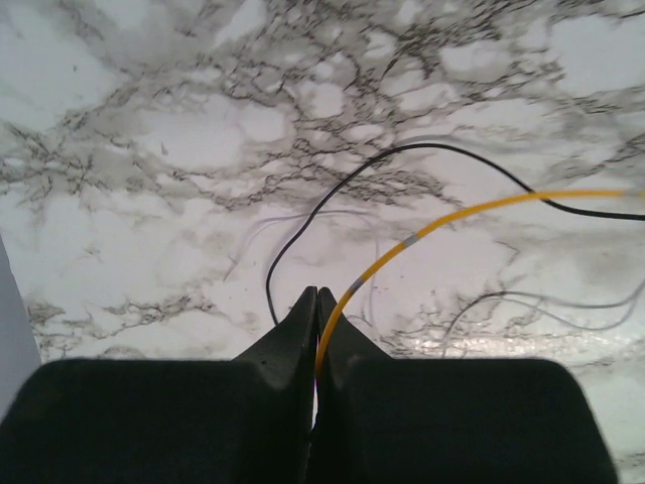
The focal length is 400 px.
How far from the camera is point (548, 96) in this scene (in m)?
0.223

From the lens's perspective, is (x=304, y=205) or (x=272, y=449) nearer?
(x=272, y=449)

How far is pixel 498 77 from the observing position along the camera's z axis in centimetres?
22.6

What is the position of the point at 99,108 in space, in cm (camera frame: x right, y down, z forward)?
(-16.0, -9.7, 28.1)

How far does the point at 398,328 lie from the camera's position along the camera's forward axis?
10.87 inches

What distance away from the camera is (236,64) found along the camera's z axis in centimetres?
25.4

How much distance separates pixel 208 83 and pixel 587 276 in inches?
10.72

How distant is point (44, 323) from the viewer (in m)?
0.343

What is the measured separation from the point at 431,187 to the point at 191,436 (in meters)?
0.238

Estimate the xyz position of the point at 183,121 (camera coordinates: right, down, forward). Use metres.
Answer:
(-0.095, -0.084, 0.270)

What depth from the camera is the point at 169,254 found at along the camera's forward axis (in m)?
0.299

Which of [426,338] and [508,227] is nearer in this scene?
[508,227]

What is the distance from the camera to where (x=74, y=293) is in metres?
0.327

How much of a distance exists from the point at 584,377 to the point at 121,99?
368 mm

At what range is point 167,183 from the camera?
28.5 centimetres

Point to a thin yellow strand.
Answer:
(474, 210)

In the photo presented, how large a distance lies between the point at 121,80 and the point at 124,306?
6.80 inches

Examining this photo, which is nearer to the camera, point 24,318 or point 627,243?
point 627,243
